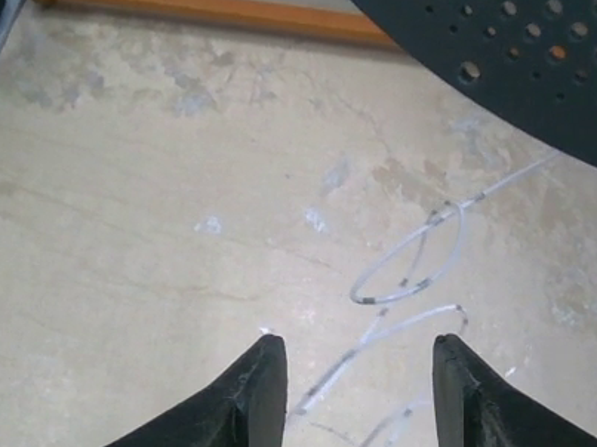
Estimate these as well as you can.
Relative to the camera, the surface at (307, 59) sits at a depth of 52 centimetres.
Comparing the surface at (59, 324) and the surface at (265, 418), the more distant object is the surface at (59, 324).
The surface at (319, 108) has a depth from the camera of 50 centimetres.
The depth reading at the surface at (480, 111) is 50 centimetres.
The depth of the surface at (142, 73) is 51 centimetres.
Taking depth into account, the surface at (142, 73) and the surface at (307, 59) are 13 centimetres apart.
